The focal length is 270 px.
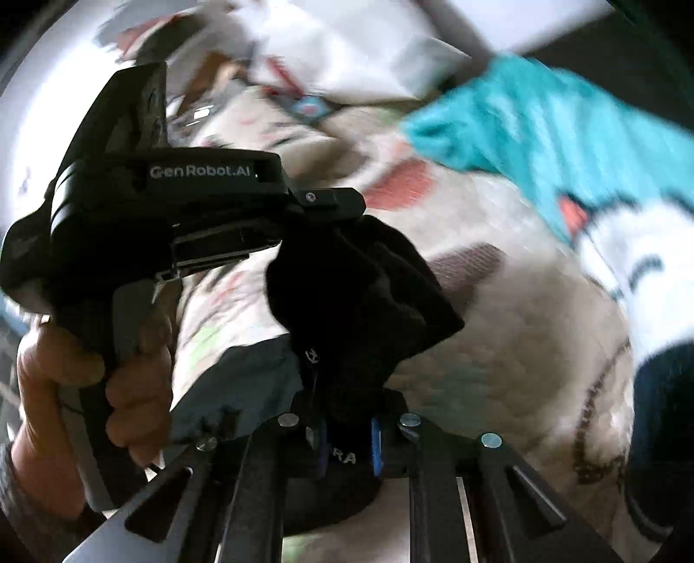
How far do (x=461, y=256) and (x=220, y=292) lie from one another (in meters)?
0.405

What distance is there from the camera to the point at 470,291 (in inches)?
7.77

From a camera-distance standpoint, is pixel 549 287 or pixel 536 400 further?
pixel 549 287

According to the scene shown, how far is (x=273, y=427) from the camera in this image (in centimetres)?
7.5

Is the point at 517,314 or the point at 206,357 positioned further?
the point at 206,357

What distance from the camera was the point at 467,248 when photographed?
21.9cm

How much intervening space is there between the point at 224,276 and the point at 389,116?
18.57 inches

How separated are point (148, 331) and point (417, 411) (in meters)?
0.170

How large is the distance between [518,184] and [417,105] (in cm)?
34.3

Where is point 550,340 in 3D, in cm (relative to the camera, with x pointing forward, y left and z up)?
(13.9, -14.1, -2.9)

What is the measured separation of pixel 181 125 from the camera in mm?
702

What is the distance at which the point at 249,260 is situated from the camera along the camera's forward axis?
45.3 centimetres

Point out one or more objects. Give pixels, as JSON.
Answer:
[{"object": "black pants", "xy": [360, 277]}]

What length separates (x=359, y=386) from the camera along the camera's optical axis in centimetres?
9.7

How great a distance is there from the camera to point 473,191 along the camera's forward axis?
0.247m

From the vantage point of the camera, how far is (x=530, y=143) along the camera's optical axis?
0.522 ft

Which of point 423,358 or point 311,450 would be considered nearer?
point 311,450

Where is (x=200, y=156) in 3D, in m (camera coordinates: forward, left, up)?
(0.072, 0.049, 0.049)
